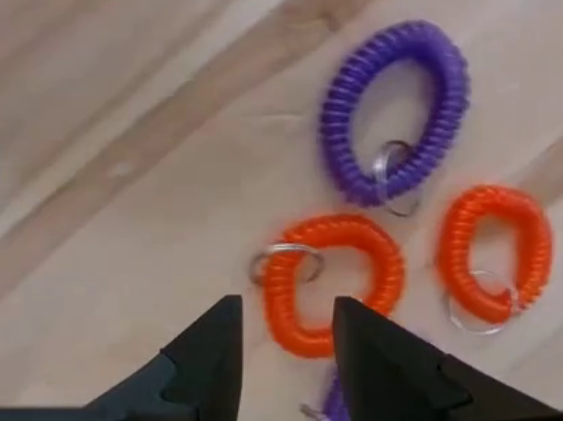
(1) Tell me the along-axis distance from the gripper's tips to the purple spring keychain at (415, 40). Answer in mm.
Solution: approximately 53 millimeters
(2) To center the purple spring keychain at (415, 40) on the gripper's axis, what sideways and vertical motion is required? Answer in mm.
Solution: right by 39 millimeters / up by 67 millimeters
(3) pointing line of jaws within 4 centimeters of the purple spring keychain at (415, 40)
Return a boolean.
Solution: false
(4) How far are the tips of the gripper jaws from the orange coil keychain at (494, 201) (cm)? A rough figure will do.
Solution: approximately 10 centimeters
